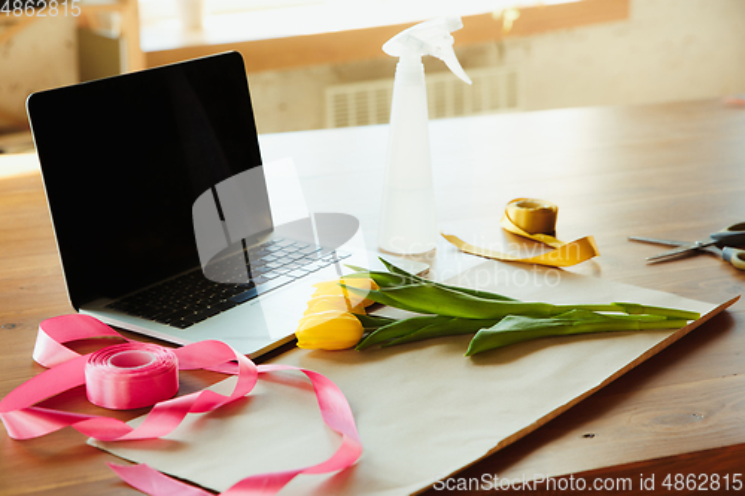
How far back from the surface at x=313, y=407 is the laptop keyboard near x=222, y=297 along the optical axis?
A: 37.5 cm
B: 78.6 cm
C: 164.6 cm
D: 17.9 cm
D
Tell me if the pink ribbon spool is farther away than the laptop.
A: Yes
B: No
B
Give me the range from the camera to the yellow tape roll near x=535, y=230.
A: 32.6 cm
B: 51.2 cm
C: 80.5 cm
D: 126.4 cm
D
If you measured straight from the white spray bottle near x=411, y=139 to the laptop keyboard near x=222, y=297 with a ruler, what would you get?
A: 129.7 cm
B: 28.3 cm
C: 60.6 cm
B
Identify whichever of the spray bottle nozzle and the surface at x=486, y=383 lies farther from the camera.
A: the spray bottle nozzle
B: the surface at x=486, y=383
A
